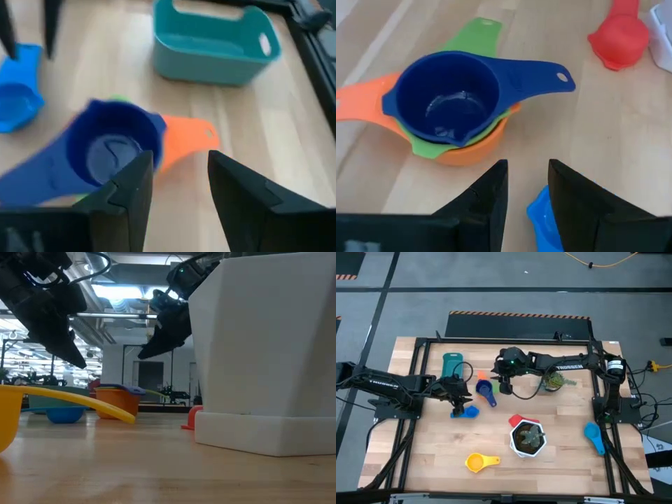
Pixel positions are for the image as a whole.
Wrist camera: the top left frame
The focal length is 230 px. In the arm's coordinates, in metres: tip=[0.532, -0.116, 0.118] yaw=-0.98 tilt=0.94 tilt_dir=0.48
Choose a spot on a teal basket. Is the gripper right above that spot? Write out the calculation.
Teal basket: pixel (213, 43)
Going straight down, the gripper lands at: (152, 215)
Offset right in the image ~ 0.083 m
Offset up in the image ~ 0.246 m
Image right, in the arm's axes = (cos(yaw), sin(yaw)) = (cos(-0.98), sin(-0.98)) = (0.557, -0.830)
Image up, in the arm's axes = (-sin(yaw), cos(yaw)) = (0.830, 0.557)
Move = offset right * image right + offset up * image up = 0.083 * (0.557, -0.830) + 0.246 * (0.830, 0.557) = (0.250, 0.068) m
Target = tip + move = (0.532, -0.116) + (0.250, 0.068) = (0.782, -0.048) m
Distance to move = sqrt(0.250**2 + 0.068**2) = 0.259 m
Lined up (within 0.02 m)? 0.259 >= 0.02, so no
